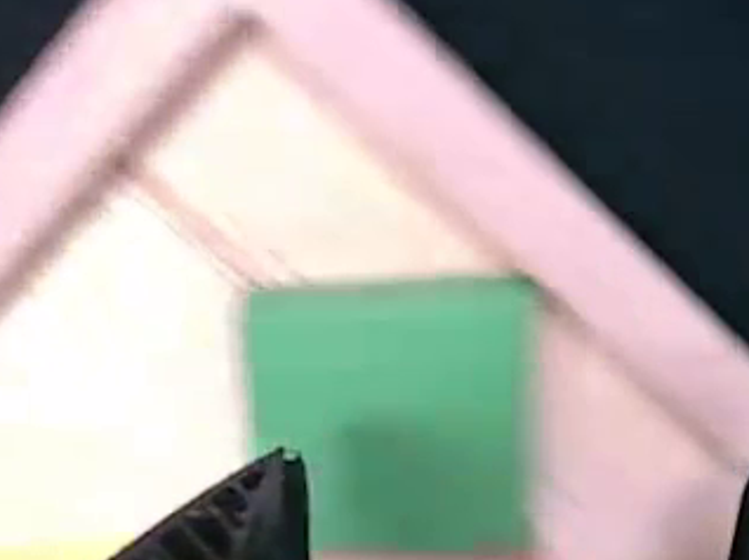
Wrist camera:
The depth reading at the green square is 5.4 inches.
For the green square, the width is 1.4 inches.
